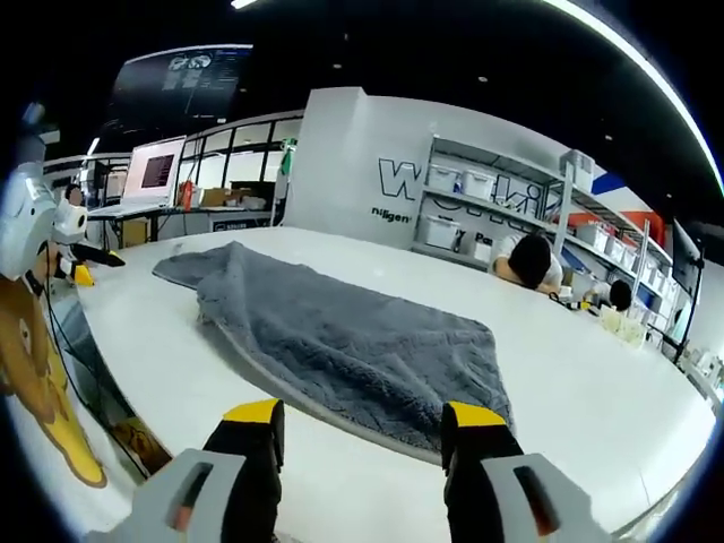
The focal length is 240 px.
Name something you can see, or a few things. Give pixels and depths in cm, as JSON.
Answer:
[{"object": "grey towel", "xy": [339, 339], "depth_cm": 27.1}]

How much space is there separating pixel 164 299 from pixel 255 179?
4.087m

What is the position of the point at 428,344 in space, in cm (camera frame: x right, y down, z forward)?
(8.4, 7.0, 29.9)

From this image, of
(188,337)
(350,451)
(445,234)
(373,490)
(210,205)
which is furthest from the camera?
(210,205)

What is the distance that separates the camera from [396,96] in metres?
2.295

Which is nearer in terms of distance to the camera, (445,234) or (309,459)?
(309,459)

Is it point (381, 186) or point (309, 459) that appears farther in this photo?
point (381, 186)

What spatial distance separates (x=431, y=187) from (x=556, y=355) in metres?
2.114

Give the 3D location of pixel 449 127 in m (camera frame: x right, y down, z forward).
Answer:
(1.052, -2.007, 2.287)

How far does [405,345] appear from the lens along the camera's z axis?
0.945ft

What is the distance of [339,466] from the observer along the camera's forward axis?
131 millimetres

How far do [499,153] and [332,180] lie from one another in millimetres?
1937

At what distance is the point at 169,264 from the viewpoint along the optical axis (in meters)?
0.385

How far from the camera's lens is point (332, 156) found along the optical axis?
8.348 feet

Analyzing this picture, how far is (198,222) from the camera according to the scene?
1776 mm

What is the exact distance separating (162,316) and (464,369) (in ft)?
1.306

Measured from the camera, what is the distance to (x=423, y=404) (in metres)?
0.177

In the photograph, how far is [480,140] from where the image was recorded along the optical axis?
7.445 feet
